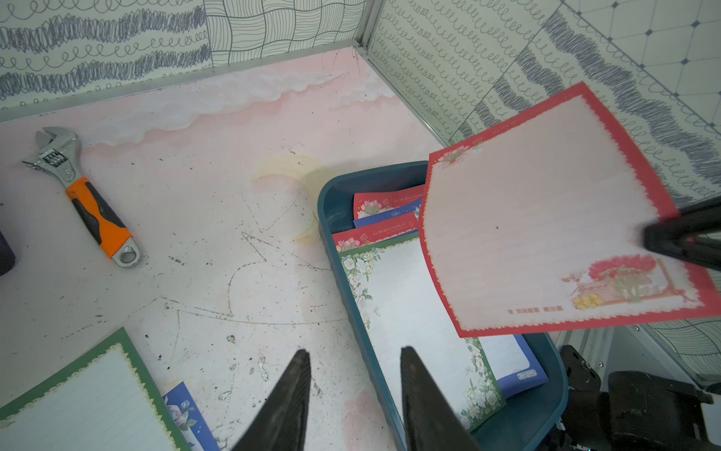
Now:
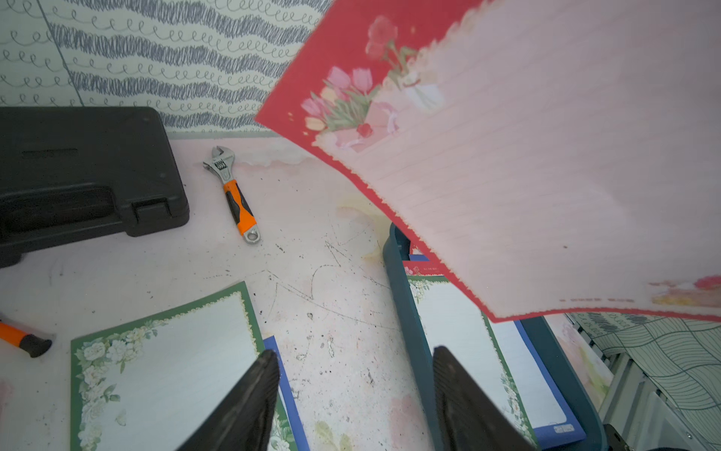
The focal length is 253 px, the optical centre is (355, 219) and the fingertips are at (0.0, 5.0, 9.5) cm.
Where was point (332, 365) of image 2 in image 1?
[268, 391]
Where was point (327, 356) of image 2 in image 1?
[260, 381]
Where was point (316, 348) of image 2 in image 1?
[244, 377]
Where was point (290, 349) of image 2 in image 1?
[208, 391]
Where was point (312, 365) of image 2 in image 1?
[240, 400]
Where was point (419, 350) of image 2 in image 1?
[364, 339]
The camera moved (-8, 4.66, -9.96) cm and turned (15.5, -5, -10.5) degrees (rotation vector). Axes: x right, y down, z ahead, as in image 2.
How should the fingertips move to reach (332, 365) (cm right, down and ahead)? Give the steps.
Same point in image 1: (268, 391)
Lens distortion: small
Without the rotation = (268, 391) rotated by (-15.5, 5, 10.5) degrees = (230, 483)
Parallax in y = 483 - 365 = 118 px
Pixels from centre = 483 - 219 = 264 px
Depth = (focal length * move down - pixels from centre * move ahead) / parallax = (253 * 4.66 - 264 * (-9.96)) / 118 = (1178.98 - (-2629.44)) / 118 = 3808.42 / 118 = 32.3 cm
Right of the camera ~ -2.9 cm
Down from the camera ~ 17.5 cm
Offset = (right, down, depth) - fingertips = (-2.9, 17.5, 32.3) - (0.0, 5.0, 9.5) = (-2.9, 12.5, 22.8) cm
Between the fingers? no
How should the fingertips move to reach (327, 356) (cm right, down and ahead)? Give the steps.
Same point in image 1: (260, 381)
Lens distortion: small
Without the rotation = (260, 381) rotated by (-15.5, 5, 10.5) degrees = (225, 466)
Parallax in y = 466 - 356 = 110 px
Pixels from centre = 466 - 219 = 247 px
Depth = (focal length * move down - pixels from centre * move ahead) / parallax = (253 * 4.66 - 247 * (-9.96)) / 110 = (1178.98 - (-2460.12)) / 110 = 3639.1 / 110 = 33.1 cm
Right of the camera ~ -3.6 cm
Down from the camera ~ 16.7 cm
Offset = (right, down, depth) - fingertips = (-3.6, 16.7, 33.1) - (0.0, 5.0, 9.5) = (-3.6, 11.7, 23.6) cm
Between the fingers? no
